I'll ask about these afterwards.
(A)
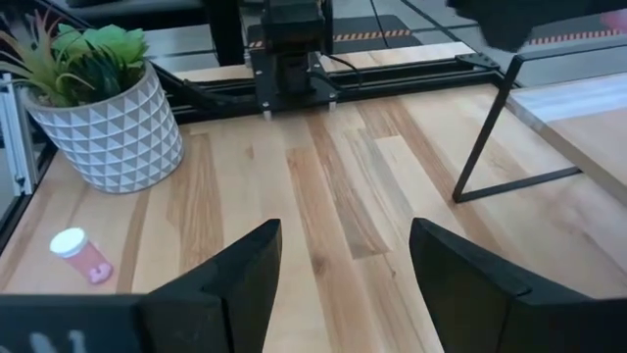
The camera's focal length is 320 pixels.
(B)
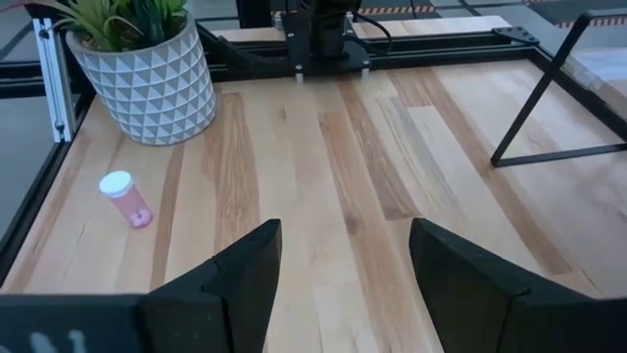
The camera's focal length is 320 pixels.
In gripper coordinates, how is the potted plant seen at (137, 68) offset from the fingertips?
You'd move 19.5 centimetres left, 4.8 centimetres up and 24.4 centimetres forward.
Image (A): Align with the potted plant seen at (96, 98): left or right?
Easy: left.
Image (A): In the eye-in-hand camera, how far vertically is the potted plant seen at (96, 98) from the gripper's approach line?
Nudge it 1.9 centimetres up.
